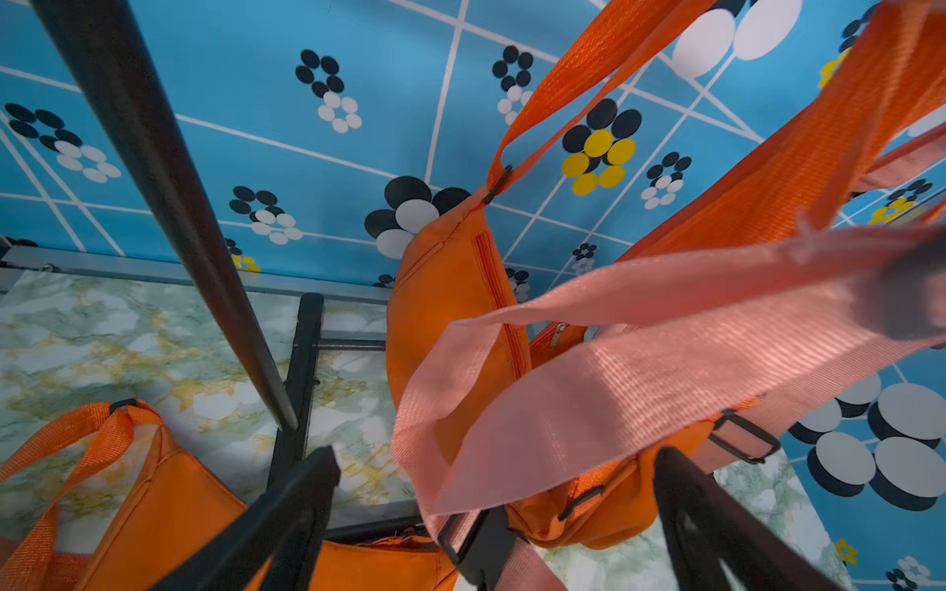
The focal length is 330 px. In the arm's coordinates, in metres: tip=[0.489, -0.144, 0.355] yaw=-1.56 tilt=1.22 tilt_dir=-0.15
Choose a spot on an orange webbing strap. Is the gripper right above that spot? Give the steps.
Orange webbing strap: pixel (93, 462)
Spot straight below the gripper: (364, 550)
Gap right in the image ≈ -0.238 m
Gap up in the image ≈ 0.055 m
Image right, in the arm's axes = (cos(yaw), sin(yaw)) = (cos(-1.56), sin(-1.56)) = (0.011, -1.000)
Image up, in the arm's axes = (-sin(yaw), cos(yaw)) = (1.000, 0.011)
Move = gap right · image right + gap up · image up = -0.238 · (0.011, -1.000) + 0.055 · (1.000, 0.011) = (0.052, 0.239) m
Target = tip + move = (0.489, -0.144) + (0.052, 0.239) = (0.541, 0.095) m
Distance to move = √(0.052² + 0.239²) = 0.245 m
Lined up (within 0.02 m)? 0.245 ≥ 0.02, so no
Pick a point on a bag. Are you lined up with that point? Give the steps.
Bag: pixel (179, 508)
Spot straight below the gripper: (364, 550)
Gap right in the image ≈ -0.158 m
Gap up in the image ≈ 0.026 m
Image right, in the arm's axes = (cos(yaw), sin(yaw)) = (cos(-1.56), sin(-1.56)) = (0.011, -1.000)
Image up, in the arm's axes = (-sin(yaw), cos(yaw)) = (1.000, 0.011)
Move = gap right · image right + gap up · image up = -0.158 · (0.011, -1.000) + 0.026 · (1.000, 0.011) = (0.024, 0.158) m
Target = tip + move = (0.489, -0.144) + (0.024, 0.158) = (0.513, 0.014) m
Distance to move = √(0.024² + 0.158²) = 0.160 m
Lined up (within 0.02 m)? 0.160 ≥ 0.02, so no
